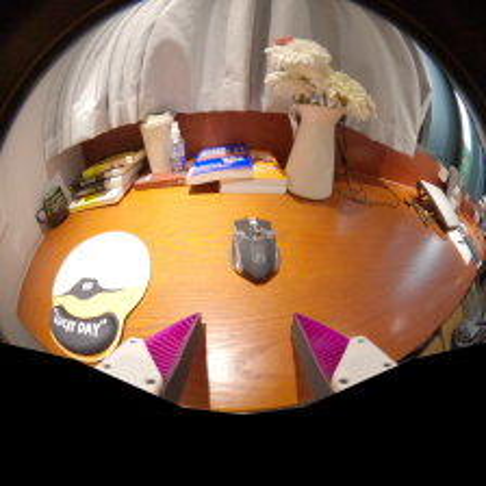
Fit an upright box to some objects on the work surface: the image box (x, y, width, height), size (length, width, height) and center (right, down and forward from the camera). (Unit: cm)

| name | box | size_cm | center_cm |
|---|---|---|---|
| black computer mouse | [230, 217, 50, 65] | [11.0, 6.2, 3.8] | [1.3, 0.7, 27.0] |

